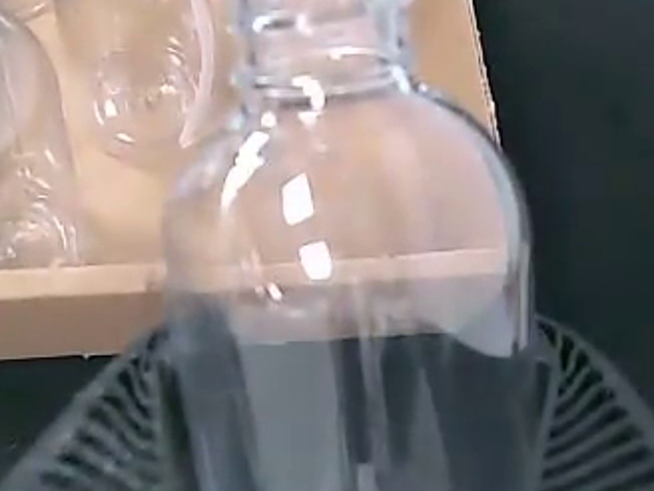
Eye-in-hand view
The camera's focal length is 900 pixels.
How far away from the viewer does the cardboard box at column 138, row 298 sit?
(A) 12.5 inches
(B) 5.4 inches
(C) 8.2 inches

C

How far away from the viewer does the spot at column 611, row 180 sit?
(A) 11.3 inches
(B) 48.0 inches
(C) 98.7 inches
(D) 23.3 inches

A

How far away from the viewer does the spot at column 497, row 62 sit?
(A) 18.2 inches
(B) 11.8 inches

B

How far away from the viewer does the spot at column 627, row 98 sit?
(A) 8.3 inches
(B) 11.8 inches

B

